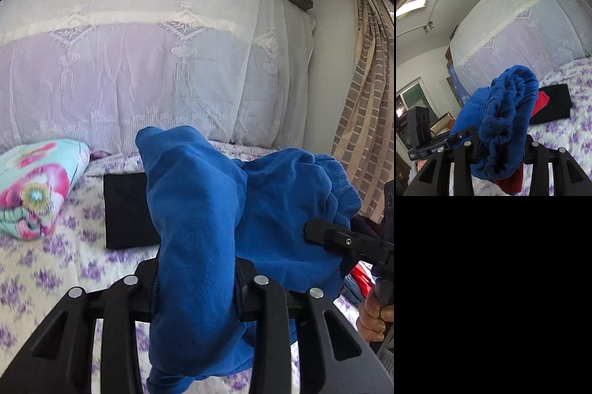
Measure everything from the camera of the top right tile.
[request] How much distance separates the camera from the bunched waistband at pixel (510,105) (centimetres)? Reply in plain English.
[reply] The depth of the bunched waistband at pixel (510,105) is 8.5 cm.
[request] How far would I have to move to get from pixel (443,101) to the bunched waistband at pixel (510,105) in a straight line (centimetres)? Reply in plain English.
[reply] Measured point to point, pixel (443,101) and the bunched waistband at pixel (510,105) are 197.7 cm apart.
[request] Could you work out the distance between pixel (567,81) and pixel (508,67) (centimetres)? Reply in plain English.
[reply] The real-world distance between pixel (567,81) and pixel (508,67) is approximately 52.8 cm.
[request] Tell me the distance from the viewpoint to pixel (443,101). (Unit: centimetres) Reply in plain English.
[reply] In this image, the depth of pixel (443,101) is roughly 174.4 cm.
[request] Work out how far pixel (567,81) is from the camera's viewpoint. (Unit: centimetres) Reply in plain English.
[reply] Pixel (567,81) sits 42.2 cm from the camera.
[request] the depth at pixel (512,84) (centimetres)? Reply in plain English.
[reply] The distance between the camera and pixel (512,84) comes out to 9.2 cm.
